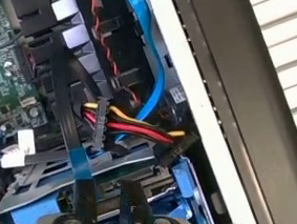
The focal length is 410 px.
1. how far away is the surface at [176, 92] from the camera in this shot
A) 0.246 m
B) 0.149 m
A
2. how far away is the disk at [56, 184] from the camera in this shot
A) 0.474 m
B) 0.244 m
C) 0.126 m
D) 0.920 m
B
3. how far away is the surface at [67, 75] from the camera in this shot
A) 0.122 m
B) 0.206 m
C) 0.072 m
B
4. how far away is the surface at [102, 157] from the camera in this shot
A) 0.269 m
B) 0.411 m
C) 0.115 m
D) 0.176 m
A
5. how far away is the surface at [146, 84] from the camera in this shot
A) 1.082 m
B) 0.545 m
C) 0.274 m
C
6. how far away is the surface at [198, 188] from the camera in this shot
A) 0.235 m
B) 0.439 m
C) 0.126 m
A
